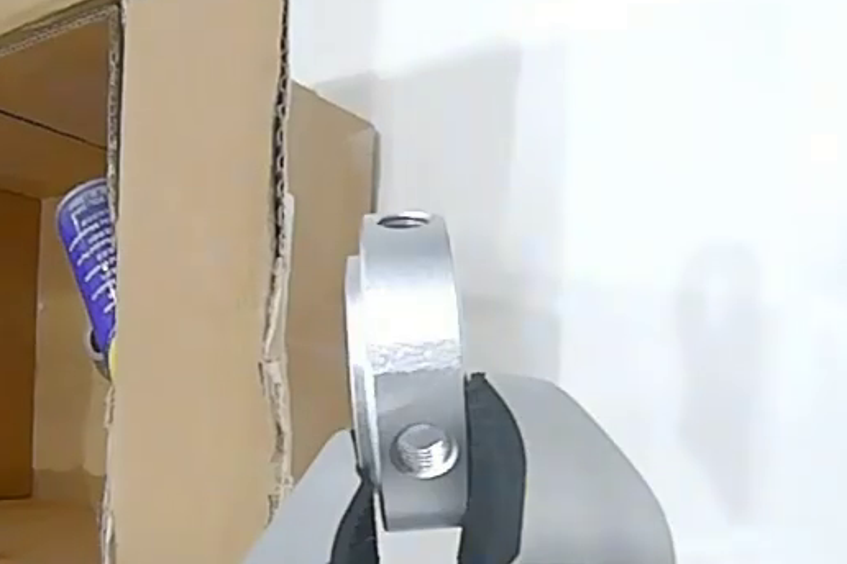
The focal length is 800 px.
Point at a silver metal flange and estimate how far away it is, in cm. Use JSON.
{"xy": [399, 279], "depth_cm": 11.5}
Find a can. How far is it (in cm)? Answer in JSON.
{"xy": [86, 207], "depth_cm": 45.2}
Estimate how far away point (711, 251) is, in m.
0.34
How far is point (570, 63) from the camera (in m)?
0.38
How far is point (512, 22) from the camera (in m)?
0.39
